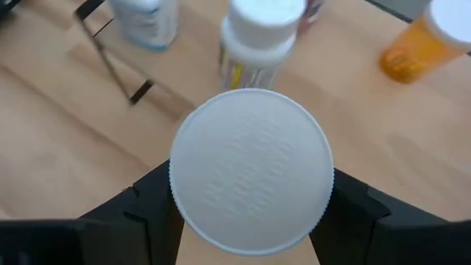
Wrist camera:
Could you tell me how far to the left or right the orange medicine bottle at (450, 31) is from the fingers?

0.149 metres right.

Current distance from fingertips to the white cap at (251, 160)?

About 0.035 metres.

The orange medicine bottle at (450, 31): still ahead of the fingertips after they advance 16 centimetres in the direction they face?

Nope.

